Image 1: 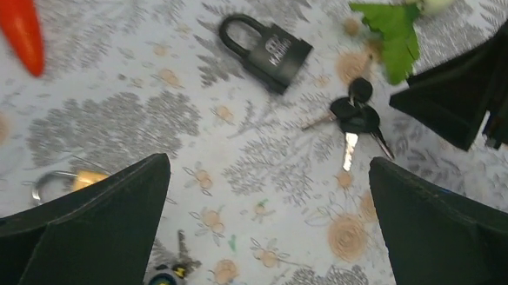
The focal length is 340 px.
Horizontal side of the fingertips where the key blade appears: right
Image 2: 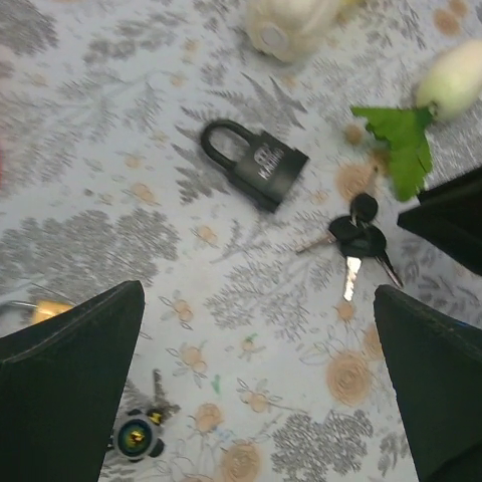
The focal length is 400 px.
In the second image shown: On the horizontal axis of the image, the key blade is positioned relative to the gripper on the right.
